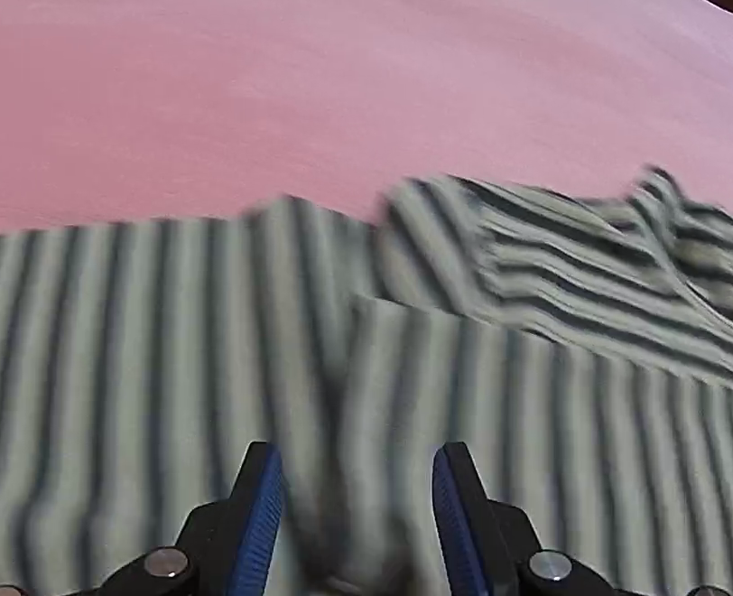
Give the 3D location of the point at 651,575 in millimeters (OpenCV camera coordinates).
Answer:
(83, 79, 130)

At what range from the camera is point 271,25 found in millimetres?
316

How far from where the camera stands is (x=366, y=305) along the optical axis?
16.1 centimetres

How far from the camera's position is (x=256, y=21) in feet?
1.040

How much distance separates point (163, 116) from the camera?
9.09 inches

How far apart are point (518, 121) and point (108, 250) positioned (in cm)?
22.9

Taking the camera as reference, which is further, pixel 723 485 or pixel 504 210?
pixel 504 210

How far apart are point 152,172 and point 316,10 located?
21.2cm

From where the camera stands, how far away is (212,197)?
20.2cm

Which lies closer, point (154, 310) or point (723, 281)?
point (154, 310)

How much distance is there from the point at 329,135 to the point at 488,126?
92 millimetres

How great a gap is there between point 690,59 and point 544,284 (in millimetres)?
554

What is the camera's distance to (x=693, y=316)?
208mm

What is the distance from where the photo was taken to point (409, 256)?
0.182m

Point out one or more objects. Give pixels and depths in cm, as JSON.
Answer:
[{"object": "pink bed", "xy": [264, 51], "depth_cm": 28.8}, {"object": "striped shirt", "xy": [534, 395], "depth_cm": 15.5}]

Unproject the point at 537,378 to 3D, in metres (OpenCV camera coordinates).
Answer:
(0.051, 0.024, 0.159)

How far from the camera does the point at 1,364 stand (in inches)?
5.32

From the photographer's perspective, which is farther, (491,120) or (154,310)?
(491,120)
